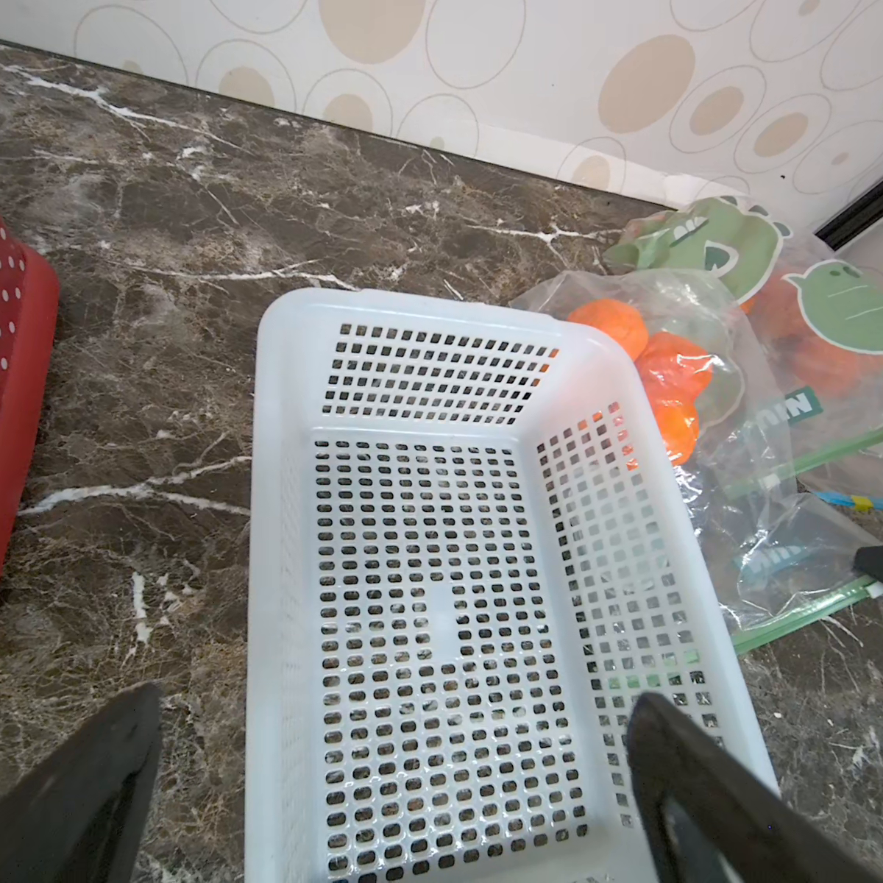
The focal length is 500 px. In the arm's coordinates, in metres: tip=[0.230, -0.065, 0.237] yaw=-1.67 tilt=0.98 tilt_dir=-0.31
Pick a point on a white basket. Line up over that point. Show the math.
White basket: pixel (483, 586)
Where the gripper would land: (272, 716)
Offset right in the image ~ 0.142 m
Offset up in the image ~ 0.077 m
Image right, in the arm's axes = (cos(yaw), sin(yaw)) = (cos(-1.67), sin(-1.67)) = (-0.099, -0.995)
Image up, in the arm's axes = (-sin(yaw), cos(yaw)) = (0.995, -0.099)
Move = offset right * image right + offset up * image up = 0.142 * (-0.099, -0.995) + 0.077 * (0.995, -0.099) = (0.063, -0.149) m
New position = tip + move = (0.230, -0.065) + (0.063, -0.149) = (0.293, -0.214) m
Distance to move = sqrt(0.063**2 + (-0.149)**2) = 0.162 m
Lined up already (within 0.02 m)? 0.162 >= 0.02, so no
